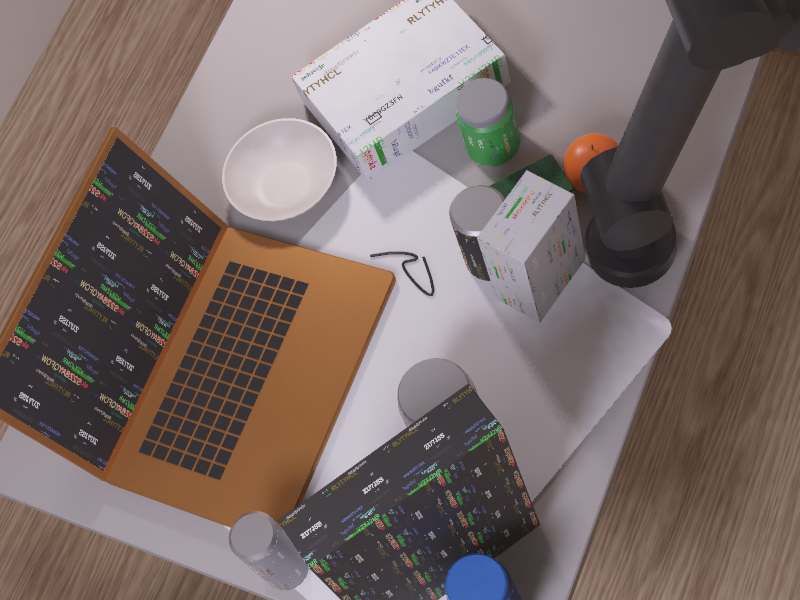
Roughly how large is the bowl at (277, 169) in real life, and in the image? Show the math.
Actual size ≈ 14.5 cm
Edge pixels: (223, 169), (335, 169)
Size in the image = 335 - 223 = 112 px
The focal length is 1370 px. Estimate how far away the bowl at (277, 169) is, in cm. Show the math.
Distance = focal length · actual size / size in the image = 1370 · 14.5 / 112 = 177.4 cm
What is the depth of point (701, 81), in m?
1.287
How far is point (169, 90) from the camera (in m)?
2.793
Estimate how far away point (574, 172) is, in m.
1.618
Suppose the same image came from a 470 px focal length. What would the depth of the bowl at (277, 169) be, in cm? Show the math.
Distance = focal length · actual size / size in the image = 470 · 14.5 / 112 = 60.8 cm
